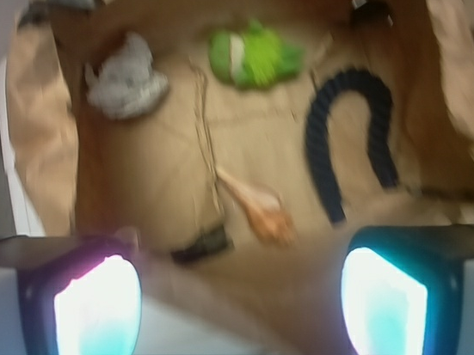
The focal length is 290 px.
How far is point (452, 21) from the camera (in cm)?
15.8
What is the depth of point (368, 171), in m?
0.242
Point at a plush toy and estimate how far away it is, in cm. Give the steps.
Pixel: (254, 58)
Opposite edges: (209, 54), (302, 54)
Size in the image = 302 − 209 = 93 px
Actual size ≈ 7.9 cm
Depth = focal length × actual size / size in the image = 290 × 7.9 / 93 = 24.6 cm
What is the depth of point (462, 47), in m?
0.159
